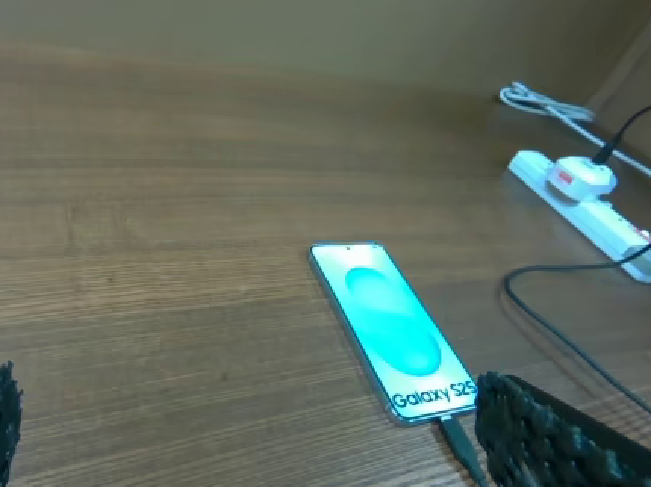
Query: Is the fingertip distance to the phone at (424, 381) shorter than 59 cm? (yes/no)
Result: yes
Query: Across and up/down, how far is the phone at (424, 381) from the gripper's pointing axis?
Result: right 10.4 cm and down 15.0 cm
